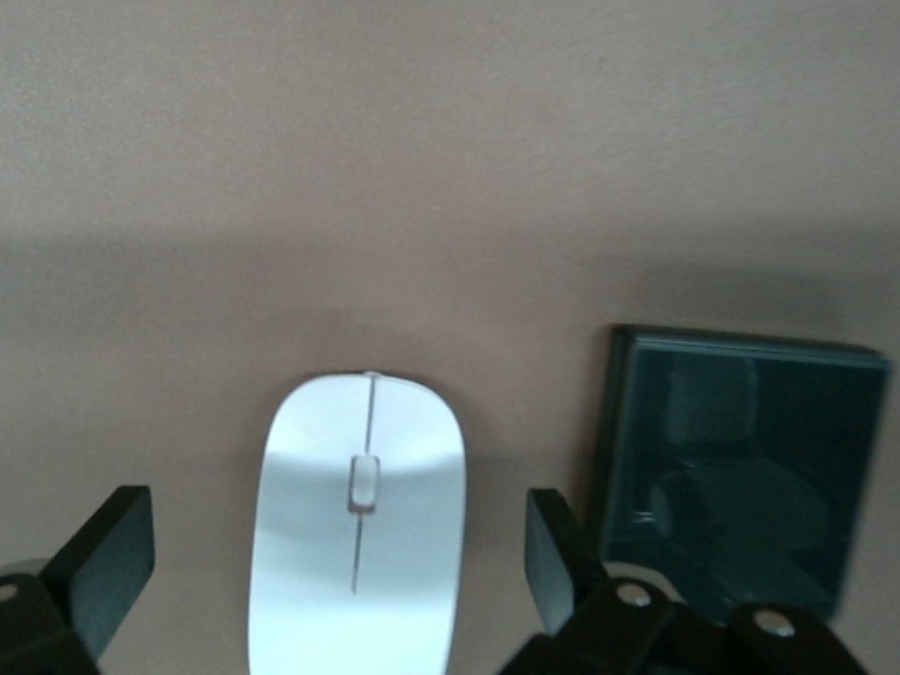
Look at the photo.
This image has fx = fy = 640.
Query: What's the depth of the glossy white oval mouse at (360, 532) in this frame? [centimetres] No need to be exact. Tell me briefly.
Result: Looks like 17 cm.
